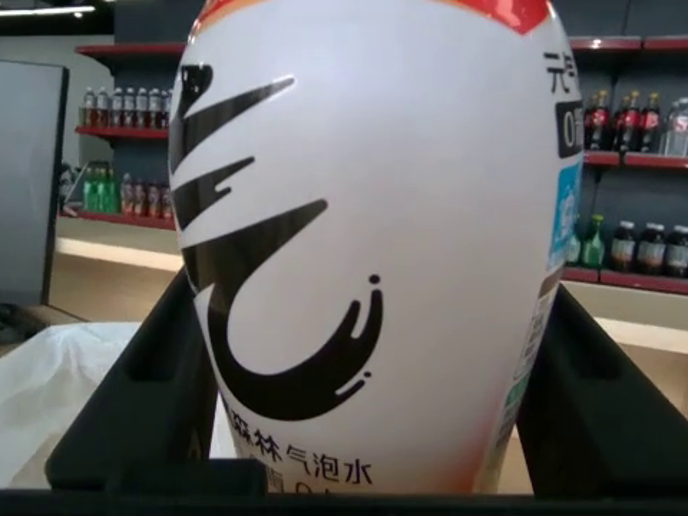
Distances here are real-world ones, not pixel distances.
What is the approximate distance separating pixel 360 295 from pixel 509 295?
22 millimetres

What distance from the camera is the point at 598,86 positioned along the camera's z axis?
5.504 feet

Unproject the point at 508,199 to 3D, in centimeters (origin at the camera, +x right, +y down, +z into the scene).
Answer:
(2.2, -0.8, 6.4)

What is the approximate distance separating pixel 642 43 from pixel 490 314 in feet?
5.890

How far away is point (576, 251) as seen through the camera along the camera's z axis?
1.671m

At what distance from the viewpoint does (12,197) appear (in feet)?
1.749

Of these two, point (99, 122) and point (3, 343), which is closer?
point (3, 343)

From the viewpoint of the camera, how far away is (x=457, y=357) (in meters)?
0.071

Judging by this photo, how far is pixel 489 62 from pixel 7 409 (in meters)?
0.429

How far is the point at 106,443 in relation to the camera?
0.065 metres

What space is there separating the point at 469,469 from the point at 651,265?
179.4cm

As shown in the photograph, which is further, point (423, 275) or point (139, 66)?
point (139, 66)

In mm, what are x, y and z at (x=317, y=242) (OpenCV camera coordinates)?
(-4, -2, 64)

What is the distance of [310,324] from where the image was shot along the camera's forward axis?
0.069m

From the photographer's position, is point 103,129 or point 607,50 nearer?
point 607,50

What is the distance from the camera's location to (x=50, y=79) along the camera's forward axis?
0.511m

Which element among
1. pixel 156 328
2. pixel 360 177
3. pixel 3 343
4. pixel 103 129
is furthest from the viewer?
pixel 103 129

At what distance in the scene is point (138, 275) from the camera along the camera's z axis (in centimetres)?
62.4

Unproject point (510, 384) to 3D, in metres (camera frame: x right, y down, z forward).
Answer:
(0.027, 0.021, 0.079)

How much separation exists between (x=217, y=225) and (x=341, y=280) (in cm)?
2.0

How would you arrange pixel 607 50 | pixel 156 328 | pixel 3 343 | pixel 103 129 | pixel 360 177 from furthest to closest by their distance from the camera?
1. pixel 103 129
2. pixel 607 50
3. pixel 3 343
4. pixel 156 328
5. pixel 360 177

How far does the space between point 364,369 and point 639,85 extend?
1950mm

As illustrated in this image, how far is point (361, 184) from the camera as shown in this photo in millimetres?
61
